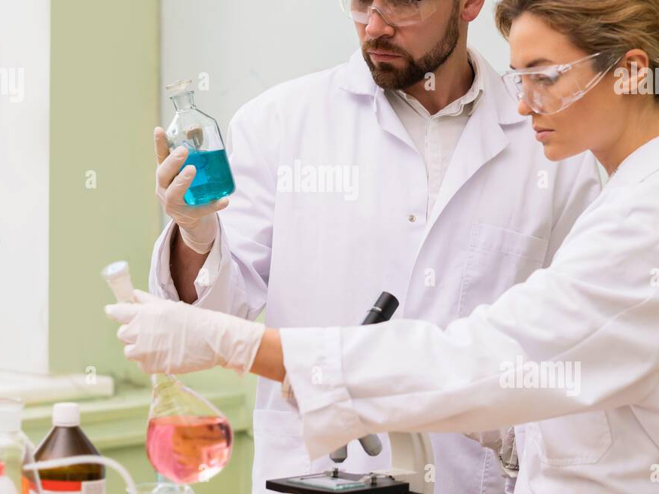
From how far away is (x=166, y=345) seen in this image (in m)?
1.29

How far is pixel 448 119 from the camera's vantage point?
1998 millimetres

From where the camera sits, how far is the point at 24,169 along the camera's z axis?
9.46ft

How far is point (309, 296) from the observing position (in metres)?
1.93

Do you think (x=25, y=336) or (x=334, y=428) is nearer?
(x=334, y=428)

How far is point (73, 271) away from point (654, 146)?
188 cm

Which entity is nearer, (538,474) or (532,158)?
(538,474)

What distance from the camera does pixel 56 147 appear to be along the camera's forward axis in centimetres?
284

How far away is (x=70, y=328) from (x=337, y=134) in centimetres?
124

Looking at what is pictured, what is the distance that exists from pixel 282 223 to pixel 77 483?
804 millimetres

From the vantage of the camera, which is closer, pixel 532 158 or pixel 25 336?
pixel 532 158

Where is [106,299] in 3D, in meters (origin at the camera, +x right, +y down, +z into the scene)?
(-0.63, 0.15, 2.94)

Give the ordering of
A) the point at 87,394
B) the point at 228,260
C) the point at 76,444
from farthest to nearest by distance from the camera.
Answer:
the point at 87,394 → the point at 228,260 → the point at 76,444

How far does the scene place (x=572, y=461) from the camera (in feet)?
4.55

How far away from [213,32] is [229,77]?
0.47 feet

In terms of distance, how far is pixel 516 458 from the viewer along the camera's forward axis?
5.60 ft

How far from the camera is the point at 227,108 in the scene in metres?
2.96

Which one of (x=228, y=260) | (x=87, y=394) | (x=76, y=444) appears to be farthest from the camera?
(x=87, y=394)

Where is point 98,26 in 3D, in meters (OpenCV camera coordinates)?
(-0.65, -0.62, 2.90)

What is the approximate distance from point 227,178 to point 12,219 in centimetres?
153

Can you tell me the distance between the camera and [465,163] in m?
1.90

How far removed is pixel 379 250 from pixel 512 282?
0.81ft

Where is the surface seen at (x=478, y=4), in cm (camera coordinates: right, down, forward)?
(28, -46, 197)
